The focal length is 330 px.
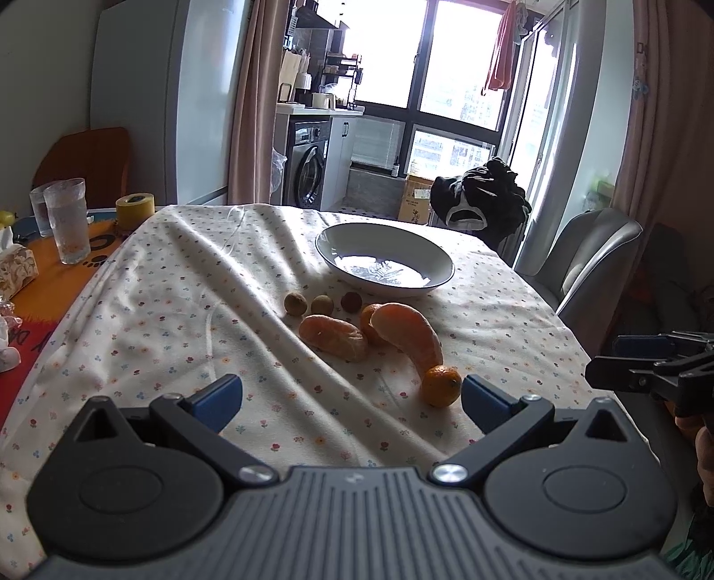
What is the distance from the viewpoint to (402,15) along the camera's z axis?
210.4 cm

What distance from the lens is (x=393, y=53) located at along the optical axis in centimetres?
235.6

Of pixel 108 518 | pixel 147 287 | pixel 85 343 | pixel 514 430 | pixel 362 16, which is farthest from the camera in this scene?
pixel 362 16

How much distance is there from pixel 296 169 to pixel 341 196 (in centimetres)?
106.8

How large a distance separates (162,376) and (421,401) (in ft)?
0.817

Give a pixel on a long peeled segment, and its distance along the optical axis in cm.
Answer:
[408, 337], 32.7 cm

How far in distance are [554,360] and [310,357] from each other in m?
0.322

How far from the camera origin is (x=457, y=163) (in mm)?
2748

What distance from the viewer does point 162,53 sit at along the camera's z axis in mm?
725

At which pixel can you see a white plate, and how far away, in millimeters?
(440, 259), 510 millimeters

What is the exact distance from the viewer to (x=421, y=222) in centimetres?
260.2

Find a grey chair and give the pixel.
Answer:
[585,254]

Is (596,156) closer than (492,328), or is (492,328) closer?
(492,328)

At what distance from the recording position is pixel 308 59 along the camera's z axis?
7.465ft

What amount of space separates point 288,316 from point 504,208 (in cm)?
119.7

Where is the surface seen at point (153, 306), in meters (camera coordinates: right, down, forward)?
(-0.240, 0.011, 0.349)

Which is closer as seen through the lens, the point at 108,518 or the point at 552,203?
the point at 108,518

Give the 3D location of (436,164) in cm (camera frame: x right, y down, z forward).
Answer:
(76.5, -122.0, 280.7)

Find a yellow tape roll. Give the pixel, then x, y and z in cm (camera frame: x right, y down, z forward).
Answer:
[135, 208], at (-40.0, -16.5, 50.1)

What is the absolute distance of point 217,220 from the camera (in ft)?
1.922

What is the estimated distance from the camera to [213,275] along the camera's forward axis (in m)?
0.418

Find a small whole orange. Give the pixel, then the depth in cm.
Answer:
[441,386], 28.7 cm
